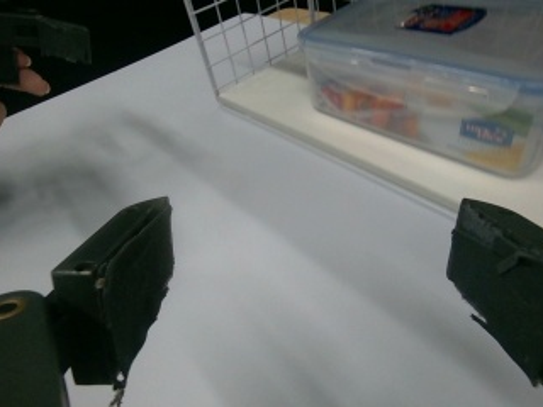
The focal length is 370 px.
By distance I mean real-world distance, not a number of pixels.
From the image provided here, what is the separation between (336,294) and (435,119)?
131 millimetres

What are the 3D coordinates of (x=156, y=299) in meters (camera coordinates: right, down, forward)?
(-0.026, 0.021, 0.083)

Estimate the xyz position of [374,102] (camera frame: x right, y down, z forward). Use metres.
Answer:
(0.076, -0.074, 0.271)

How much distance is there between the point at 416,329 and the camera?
189 millimetres

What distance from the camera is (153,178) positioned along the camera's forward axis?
0.327 metres

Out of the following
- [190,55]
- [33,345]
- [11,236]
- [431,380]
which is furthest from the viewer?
[190,55]

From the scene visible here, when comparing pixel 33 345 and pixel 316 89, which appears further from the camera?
pixel 316 89

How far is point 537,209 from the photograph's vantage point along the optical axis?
212 mm

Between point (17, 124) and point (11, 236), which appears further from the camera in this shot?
point (17, 124)

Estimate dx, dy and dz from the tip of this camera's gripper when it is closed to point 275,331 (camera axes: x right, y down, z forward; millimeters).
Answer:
(-7, 64, 90)

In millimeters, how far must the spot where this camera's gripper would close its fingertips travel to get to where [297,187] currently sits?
175

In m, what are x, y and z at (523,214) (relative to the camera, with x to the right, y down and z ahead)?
(0.146, 0.006, 0.211)

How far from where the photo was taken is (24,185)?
357mm

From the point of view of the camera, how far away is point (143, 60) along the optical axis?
56.0 cm

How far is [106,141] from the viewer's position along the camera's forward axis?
39.1cm

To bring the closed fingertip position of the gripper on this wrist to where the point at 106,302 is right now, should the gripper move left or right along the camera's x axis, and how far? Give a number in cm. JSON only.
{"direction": "left", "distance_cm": 3.8}

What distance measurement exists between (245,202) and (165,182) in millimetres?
83

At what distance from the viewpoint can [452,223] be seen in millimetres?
234

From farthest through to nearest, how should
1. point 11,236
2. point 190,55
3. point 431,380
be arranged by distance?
1. point 190,55
2. point 11,236
3. point 431,380

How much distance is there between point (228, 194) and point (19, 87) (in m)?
0.177

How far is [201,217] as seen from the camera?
27.9 cm

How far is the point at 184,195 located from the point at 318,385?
182 millimetres

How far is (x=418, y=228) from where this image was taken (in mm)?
236

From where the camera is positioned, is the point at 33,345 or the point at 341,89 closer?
the point at 33,345

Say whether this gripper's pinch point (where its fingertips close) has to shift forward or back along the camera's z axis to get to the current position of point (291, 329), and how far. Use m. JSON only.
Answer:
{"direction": "forward", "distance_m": 0.089}

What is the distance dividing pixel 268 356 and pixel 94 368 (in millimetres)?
138

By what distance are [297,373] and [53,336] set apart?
5.92 inches
